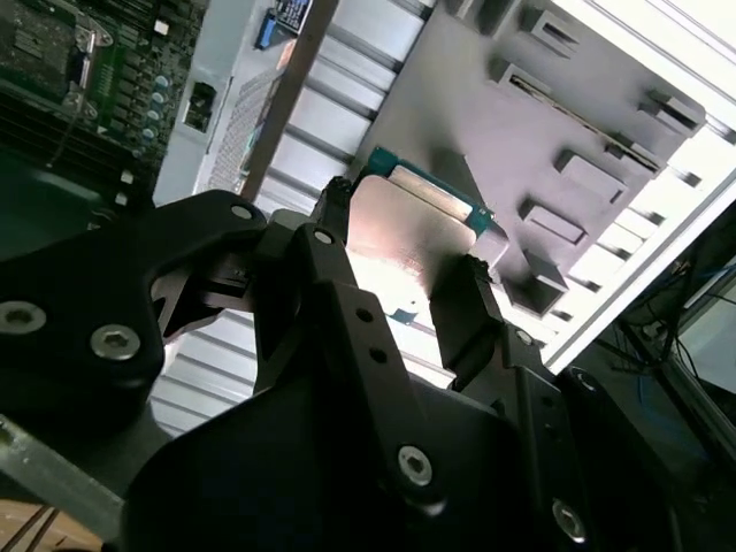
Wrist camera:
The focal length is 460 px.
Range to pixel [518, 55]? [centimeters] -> 32.2
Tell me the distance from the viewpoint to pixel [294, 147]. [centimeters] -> 36.8
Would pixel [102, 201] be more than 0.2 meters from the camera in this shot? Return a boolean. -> True
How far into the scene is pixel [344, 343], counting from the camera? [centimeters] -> 7.7
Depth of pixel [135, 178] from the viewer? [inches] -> 14.0
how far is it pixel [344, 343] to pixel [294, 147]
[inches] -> 12.5
